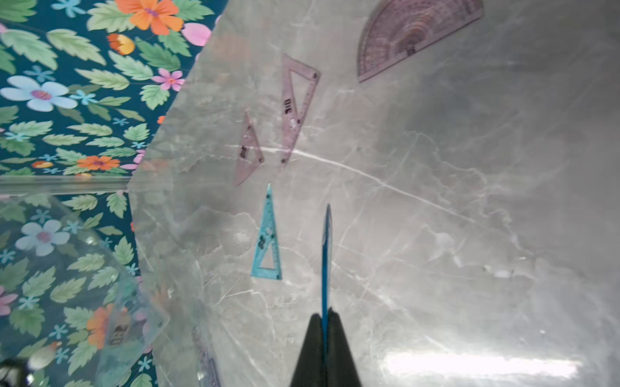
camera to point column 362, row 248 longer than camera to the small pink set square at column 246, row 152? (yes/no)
No.
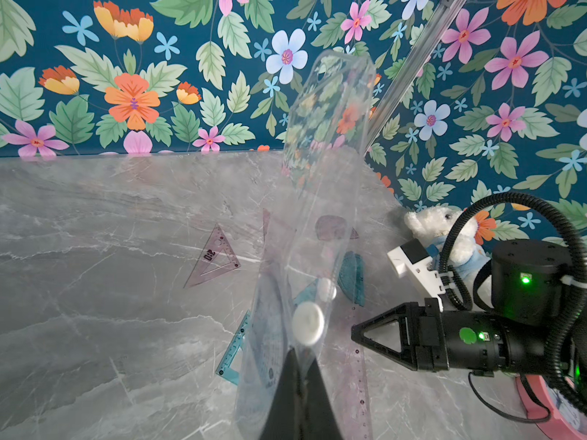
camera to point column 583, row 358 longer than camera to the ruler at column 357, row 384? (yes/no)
No.
